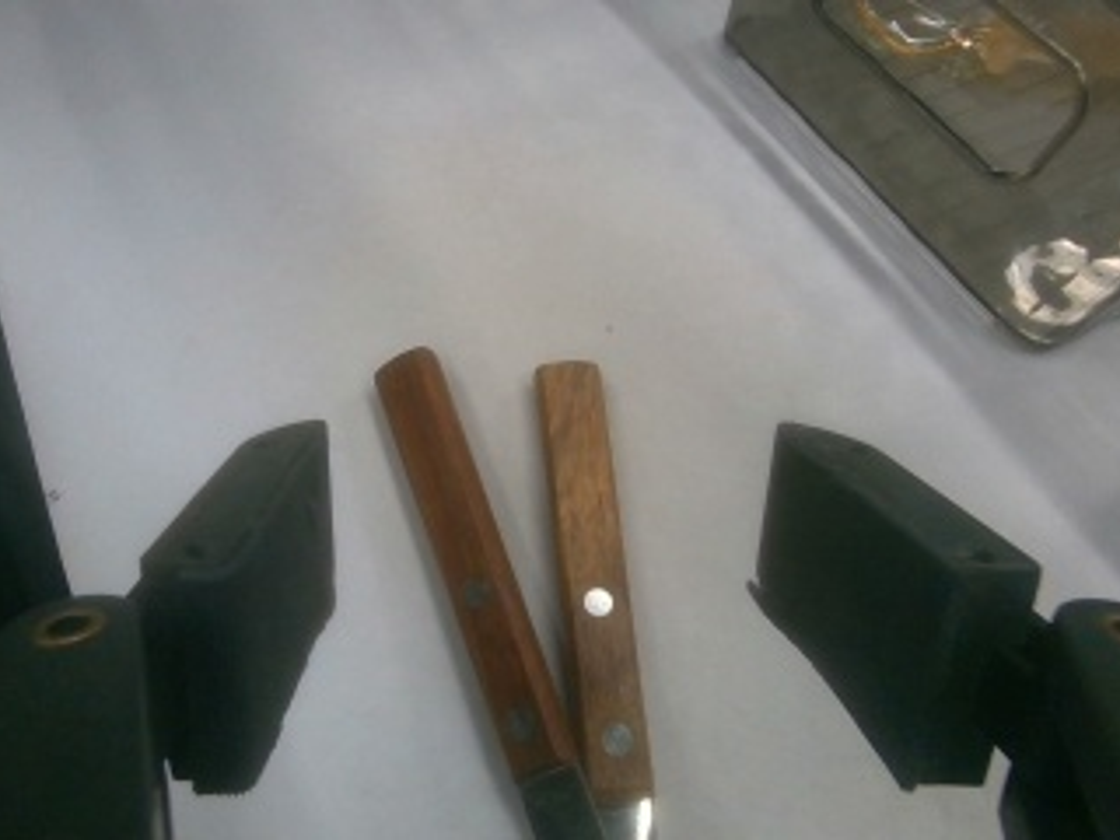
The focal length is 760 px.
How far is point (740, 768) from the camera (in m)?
0.15
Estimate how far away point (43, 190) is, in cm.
22.1
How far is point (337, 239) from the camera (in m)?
0.22
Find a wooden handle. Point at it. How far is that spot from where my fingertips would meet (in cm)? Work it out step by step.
Where the fingertips would meet: at (538, 464), depth ≈ 11.2 cm
Wooden handle: at (610, 729), depth ≈ 14.6 cm
Ahead = object depth - fingertip depth = 14.6 - 11.2 = 3.4 cm
Right of the fingertips ≈ 1.7 cm
Down from the fingertips ≈ 5.3 cm
Total distance = √(ahead² + right² + down²) = √(3.4² + 1.7² + 5.3²) = 6.5 cm
